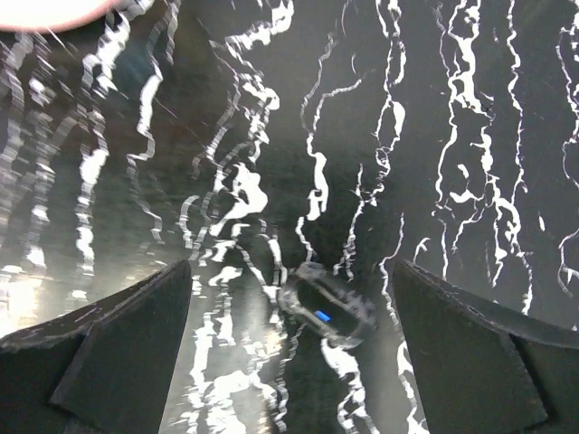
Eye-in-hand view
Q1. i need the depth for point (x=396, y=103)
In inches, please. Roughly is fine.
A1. 11 inches.

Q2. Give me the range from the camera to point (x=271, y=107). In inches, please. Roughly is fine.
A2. 11 inches.

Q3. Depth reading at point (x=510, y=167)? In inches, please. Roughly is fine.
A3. 11 inches.

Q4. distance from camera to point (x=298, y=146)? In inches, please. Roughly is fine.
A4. 11 inches.

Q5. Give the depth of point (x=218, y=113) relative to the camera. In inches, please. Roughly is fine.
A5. 11 inches.

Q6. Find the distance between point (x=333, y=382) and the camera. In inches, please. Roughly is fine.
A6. 10 inches.

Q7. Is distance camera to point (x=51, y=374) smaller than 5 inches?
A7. Yes.

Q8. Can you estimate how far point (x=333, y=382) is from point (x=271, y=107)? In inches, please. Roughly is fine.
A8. 8 inches.

